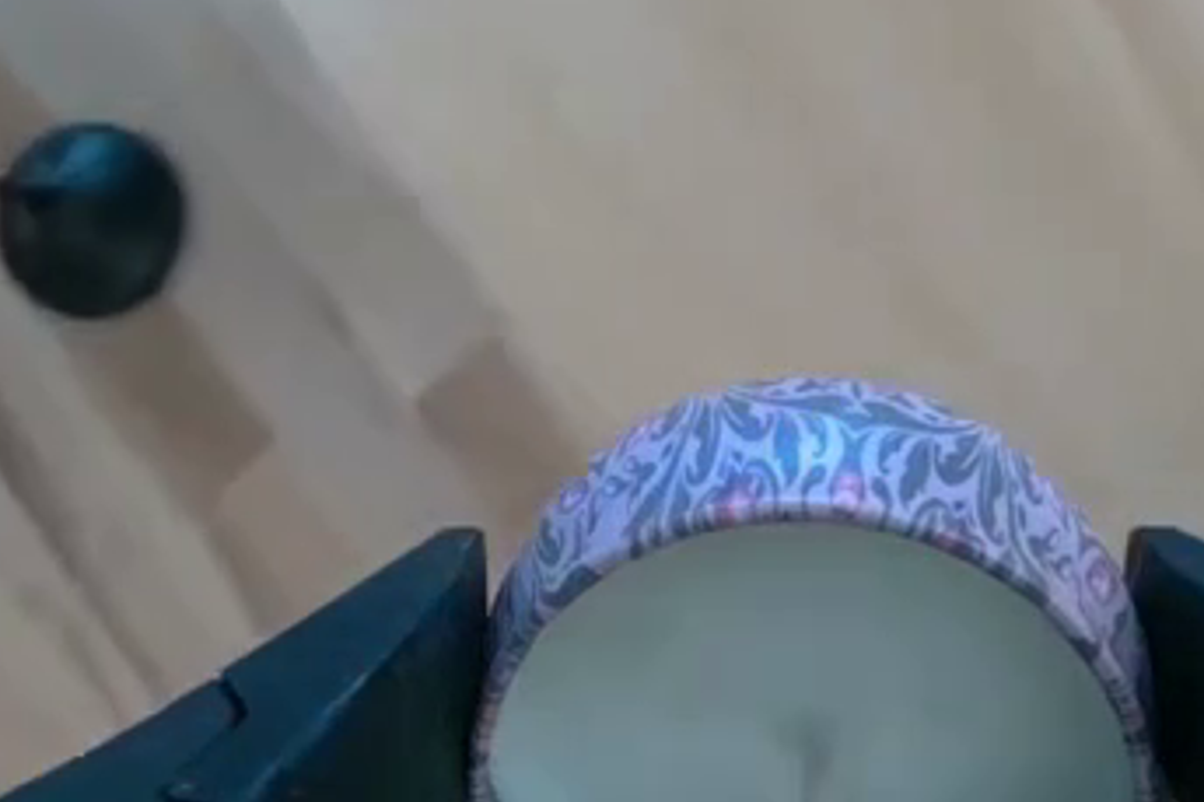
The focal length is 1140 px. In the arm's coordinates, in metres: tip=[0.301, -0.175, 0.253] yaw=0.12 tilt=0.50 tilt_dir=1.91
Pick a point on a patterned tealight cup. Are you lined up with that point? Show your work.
Patterned tealight cup: pixel (820, 775)
Where the gripper would land: (831, 571)
Error right in the image ≈ -0.001 m
Error up in the image ≈ -0.017 m
Image right, in the arm's axes = (cos(yaw), sin(yaw)) = (cos(0.12), sin(0.12)) = (0.993, 0.120)
Image up, in the arm's axes = (-sin(yaw), cos(yaw)) = (-0.120, 0.993)
Move = error right × image right + error up × image up = -0.001 × (0.993, 0.120) + (-0.017) × (-0.120, 0.993) = (0.001, -0.017) m
Goal = tip + move = (0.301, -0.175) + (0.001, -0.017) = (0.302, -0.192) m
Length of the move = √(0.001² + (-0.017)²) = 0.017 m
Lined up (within 0.02 m)? 0.017 < 0.02, so yes
